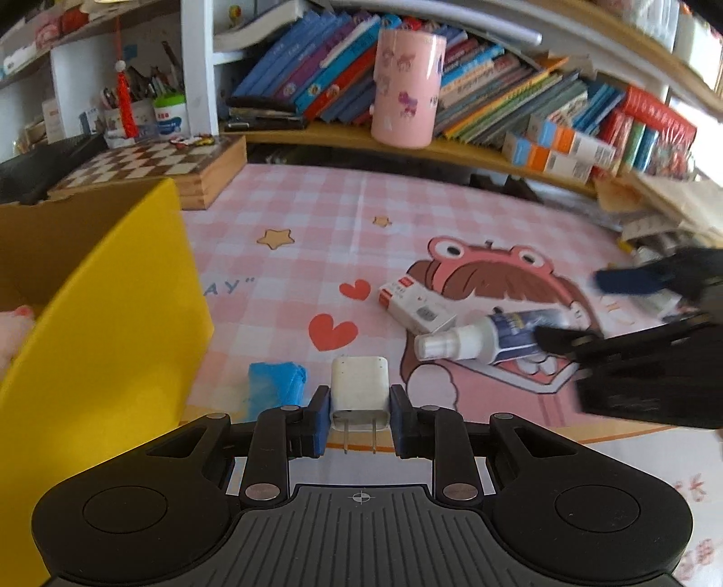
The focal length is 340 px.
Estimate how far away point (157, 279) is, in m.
0.14
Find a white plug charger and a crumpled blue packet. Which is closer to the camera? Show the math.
White plug charger: at (360, 389), depth ≈ 13.1 cm
Crumpled blue packet: at (276, 382), depth ≈ 17.6 cm
Compare the depths: 13.1 < 17.6
Closer: white plug charger
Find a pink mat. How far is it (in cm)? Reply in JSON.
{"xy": [294, 203], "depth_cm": 35.5}
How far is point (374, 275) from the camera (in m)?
0.28
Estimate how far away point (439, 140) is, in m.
0.46
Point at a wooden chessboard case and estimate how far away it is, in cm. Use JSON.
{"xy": [158, 167], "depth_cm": 32.0}
